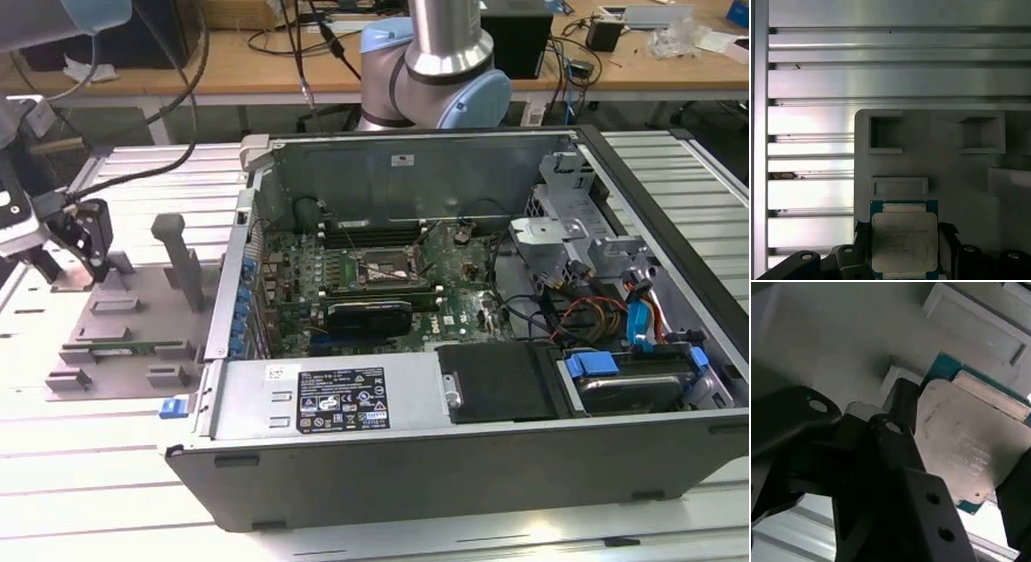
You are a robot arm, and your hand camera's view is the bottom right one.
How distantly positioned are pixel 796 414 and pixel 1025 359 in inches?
5.91

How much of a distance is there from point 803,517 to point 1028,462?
0.203 metres

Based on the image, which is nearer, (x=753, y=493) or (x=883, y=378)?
(x=753, y=493)

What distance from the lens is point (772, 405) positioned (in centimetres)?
10.2

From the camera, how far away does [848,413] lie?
125mm

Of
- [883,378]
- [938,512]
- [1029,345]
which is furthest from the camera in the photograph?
[883,378]

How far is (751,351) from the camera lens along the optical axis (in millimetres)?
240

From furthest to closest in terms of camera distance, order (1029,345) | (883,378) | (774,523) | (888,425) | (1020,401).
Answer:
(774,523) → (883,378) → (1029,345) → (1020,401) → (888,425)

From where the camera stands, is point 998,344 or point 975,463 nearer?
point 975,463

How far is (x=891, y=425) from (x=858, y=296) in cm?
12.1

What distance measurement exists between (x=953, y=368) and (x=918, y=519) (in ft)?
0.231

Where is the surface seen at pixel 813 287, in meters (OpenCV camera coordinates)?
(-0.038, -0.067, 0.218)

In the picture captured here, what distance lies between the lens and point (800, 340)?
0.762ft

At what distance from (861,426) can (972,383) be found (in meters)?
0.042

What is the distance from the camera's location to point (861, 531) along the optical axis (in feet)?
0.320

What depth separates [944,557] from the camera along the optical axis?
0.072 meters

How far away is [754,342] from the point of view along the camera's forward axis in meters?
0.237

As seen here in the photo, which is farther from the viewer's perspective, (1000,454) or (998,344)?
(998,344)

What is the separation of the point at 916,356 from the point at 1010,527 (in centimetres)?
11.9

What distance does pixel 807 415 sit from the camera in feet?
0.344

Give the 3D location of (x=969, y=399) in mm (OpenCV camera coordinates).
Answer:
(27, -7, 138)

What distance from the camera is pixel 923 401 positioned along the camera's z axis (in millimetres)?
141

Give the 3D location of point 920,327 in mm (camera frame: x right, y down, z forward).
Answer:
(16, -49, 219)
